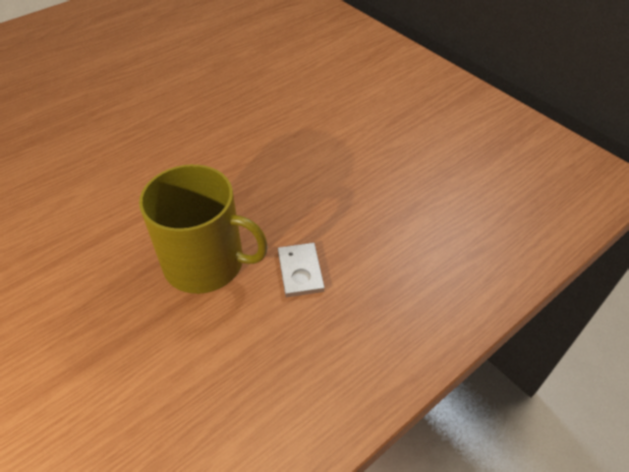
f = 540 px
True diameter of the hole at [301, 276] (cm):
2.1 centimetres
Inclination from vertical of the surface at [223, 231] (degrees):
0°
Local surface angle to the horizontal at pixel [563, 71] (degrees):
90°
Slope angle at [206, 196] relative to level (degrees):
90°
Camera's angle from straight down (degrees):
40°
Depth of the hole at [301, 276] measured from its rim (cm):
0.5 centimetres
